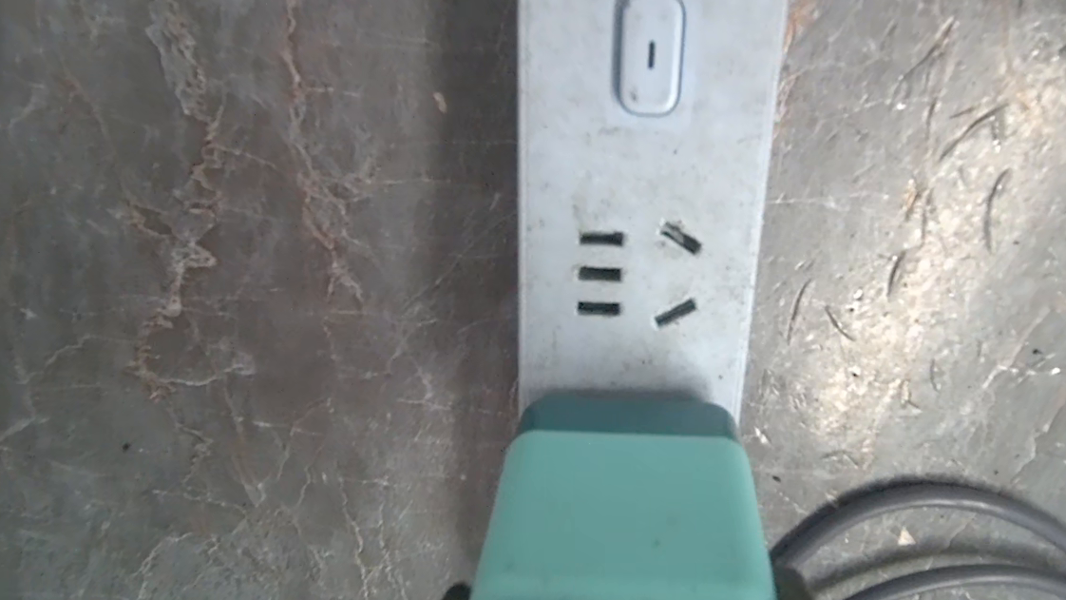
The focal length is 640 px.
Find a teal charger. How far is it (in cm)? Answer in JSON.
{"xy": [627, 556], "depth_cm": 8.2}
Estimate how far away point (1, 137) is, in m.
0.129
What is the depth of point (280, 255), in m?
0.139
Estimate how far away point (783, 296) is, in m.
0.148
